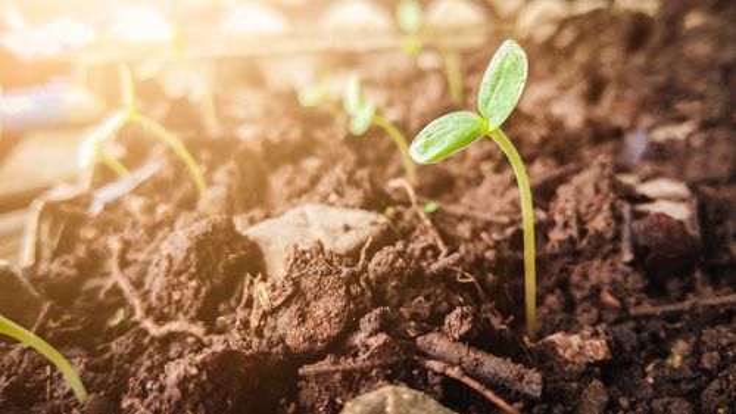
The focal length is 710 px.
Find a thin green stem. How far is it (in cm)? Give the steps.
Position in the image: (524, 224)
Edges: (499, 128), (533, 339)
Span in the image = √((533 - 499)² + (339 - 128)²) = 214 px
Physical span ≈ 4.8 cm
Distance = focal length × physical span / span in the image = 710 × 4.8 / 214 = 15.9 cm
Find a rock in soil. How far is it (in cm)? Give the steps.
Position in the image: (315, 232)
Edges: (239, 230), (387, 221)
Span in the image = √((387 - 239)² + (230 - 221)²) = 148 px
Physical span ≈ 4.1 cm
Distance = focal length × physical span / span in the image = 710 × 4.1 / 148 = 19.7 cm
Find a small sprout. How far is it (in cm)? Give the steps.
Position in the image: (489, 125)
Edges: (501, 46), (533, 338)
Span in the image = √((533 - 501)² + (338 - 46)²) = 294 px
Physical span ≈ 6.4 cm
Distance = focal length × physical span / span in the image = 710 × 6.4 / 294 = 15.5 cm
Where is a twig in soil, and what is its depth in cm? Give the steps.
Position in the image: (482, 364)
Edges: (417, 338), (540, 388)
Span in the image = √((540 - 417)² + (388 - 338)²) = 133 px
Physical span ≈ 2.9 cm
Distance = focal length × physical span / span in the image = 710 × 2.9 / 133 = 15.5 cm
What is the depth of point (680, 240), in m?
0.192
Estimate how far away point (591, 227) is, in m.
0.200
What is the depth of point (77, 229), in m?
0.232
